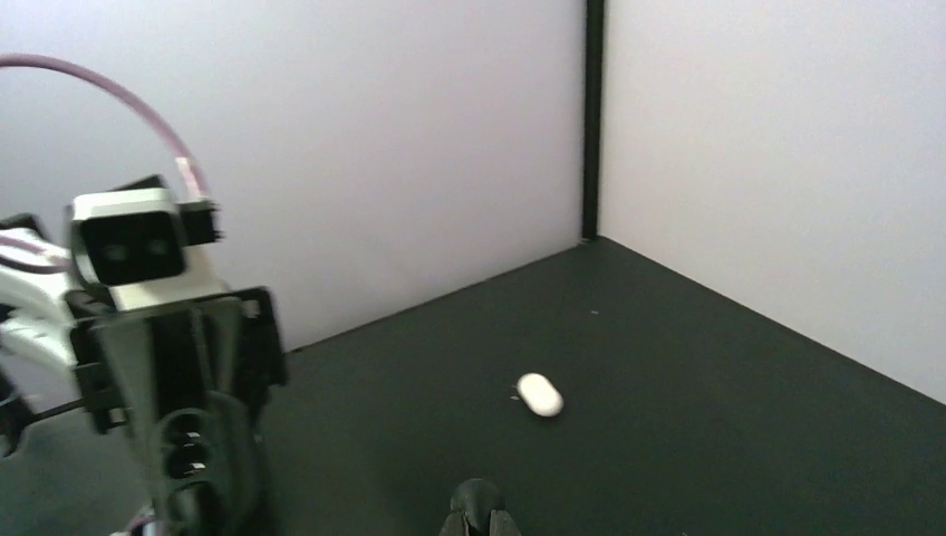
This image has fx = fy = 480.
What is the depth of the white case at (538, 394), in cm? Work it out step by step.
Real size ≈ 6.8 cm
Edge pixels: (522, 375), (556, 414)
Apparent size = sqrt((556 - 522)^2 + (414 - 375)^2) = 52 px
Depth = focal length * real size / apparent size = 480 * 6.8 / 52 = 62.8 cm
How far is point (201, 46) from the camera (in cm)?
59.6
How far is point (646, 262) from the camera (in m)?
0.891
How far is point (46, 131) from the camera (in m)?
0.569
